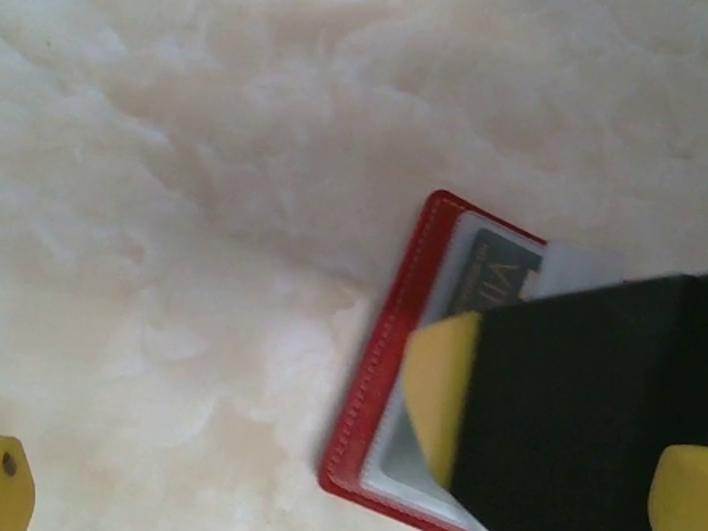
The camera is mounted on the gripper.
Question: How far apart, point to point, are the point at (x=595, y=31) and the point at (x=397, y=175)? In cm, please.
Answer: Around 10.1 centimetres.

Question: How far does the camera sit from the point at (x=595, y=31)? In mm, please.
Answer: Around 241 millimetres.

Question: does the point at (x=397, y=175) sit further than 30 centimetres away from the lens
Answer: No.

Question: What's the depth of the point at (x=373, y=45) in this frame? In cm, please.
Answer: Around 22.2 centimetres.

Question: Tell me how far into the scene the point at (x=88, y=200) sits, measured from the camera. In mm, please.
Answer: Around 196 millimetres.

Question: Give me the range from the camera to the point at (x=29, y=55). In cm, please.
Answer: Around 19.8 centimetres.

